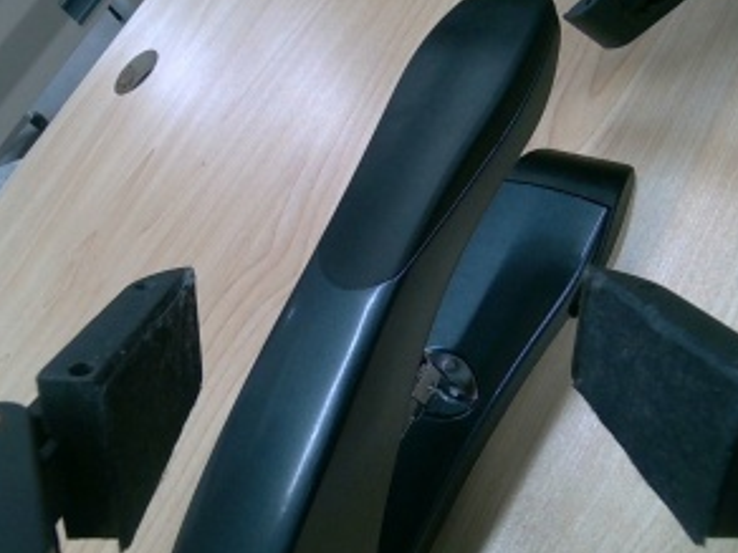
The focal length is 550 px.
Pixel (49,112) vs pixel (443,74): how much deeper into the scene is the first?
1.789 m
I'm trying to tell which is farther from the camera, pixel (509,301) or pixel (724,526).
Pixel (509,301)
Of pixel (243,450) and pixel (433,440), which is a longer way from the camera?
Pixel (433,440)
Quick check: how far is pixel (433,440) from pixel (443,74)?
0.115 m
